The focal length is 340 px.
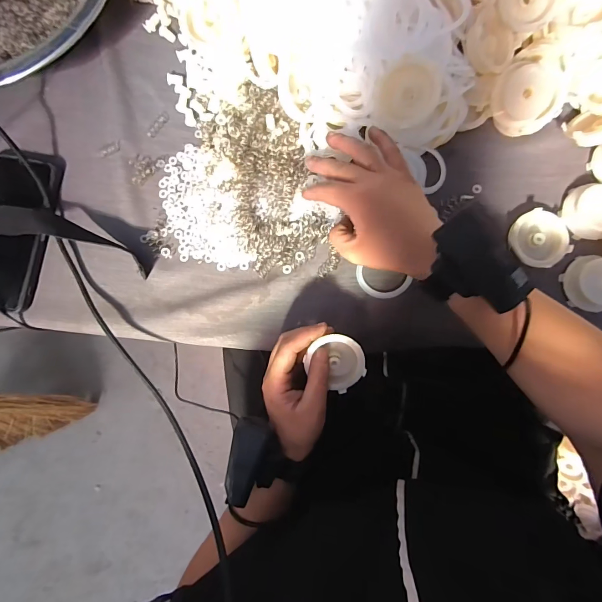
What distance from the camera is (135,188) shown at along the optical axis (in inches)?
14.50

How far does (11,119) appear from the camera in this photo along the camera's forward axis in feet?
1.221

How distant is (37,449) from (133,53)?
45.04 inches

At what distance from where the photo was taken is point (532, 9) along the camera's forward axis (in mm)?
308

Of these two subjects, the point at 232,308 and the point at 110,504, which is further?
the point at 110,504

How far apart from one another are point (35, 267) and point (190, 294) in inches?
6.65

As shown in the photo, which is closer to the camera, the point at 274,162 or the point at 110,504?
the point at 274,162

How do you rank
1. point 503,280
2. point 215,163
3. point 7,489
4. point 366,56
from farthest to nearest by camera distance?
point 7,489 > point 215,163 > point 366,56 > point 503,280

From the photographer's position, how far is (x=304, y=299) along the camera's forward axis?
0.358m

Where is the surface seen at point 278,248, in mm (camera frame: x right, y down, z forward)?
(-23, -55, 357)

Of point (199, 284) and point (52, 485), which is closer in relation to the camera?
point (199, 284)

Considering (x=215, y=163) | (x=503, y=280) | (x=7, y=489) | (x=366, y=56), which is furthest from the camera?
(x=7, y=489)

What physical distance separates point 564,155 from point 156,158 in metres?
0.428

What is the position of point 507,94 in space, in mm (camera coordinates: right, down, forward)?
(194, -194, 320)

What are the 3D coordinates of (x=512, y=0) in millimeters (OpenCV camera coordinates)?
(191, -271, 308)

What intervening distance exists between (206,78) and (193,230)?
16.8 centimetres

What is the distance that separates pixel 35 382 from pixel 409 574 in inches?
47.81

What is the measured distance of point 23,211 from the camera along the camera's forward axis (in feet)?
1.131

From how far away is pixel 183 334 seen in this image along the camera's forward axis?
35.9cm

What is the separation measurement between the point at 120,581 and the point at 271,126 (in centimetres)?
136.8

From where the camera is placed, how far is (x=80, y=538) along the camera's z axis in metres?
1.051

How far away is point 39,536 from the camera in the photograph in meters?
1.093

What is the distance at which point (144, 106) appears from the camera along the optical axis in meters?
0.377
